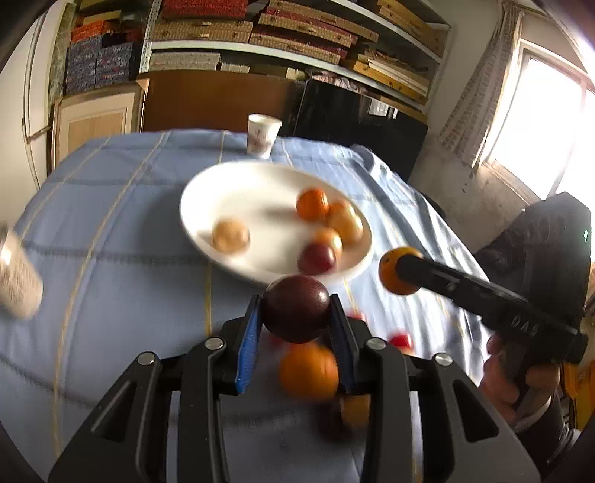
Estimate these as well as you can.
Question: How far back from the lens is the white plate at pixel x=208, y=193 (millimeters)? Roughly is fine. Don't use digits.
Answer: three hundred millimetres

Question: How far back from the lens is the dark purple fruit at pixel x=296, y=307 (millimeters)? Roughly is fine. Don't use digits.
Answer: one hundred nine millimetres

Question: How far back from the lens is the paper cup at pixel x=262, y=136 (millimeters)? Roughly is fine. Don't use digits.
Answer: four hundred thirty-seven millimetres

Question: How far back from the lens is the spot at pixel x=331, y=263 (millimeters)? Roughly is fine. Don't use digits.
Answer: two hundred thirty-four millimetres

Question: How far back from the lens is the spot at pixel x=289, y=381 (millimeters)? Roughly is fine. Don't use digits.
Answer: one hundred thirty-three millimetres

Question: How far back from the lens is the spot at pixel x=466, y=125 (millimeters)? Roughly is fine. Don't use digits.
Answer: one thousand thirty-one millimetres

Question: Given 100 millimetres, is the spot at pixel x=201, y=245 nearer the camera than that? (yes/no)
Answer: no

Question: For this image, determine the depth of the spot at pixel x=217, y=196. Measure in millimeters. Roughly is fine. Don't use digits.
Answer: three hundred ten millimetres

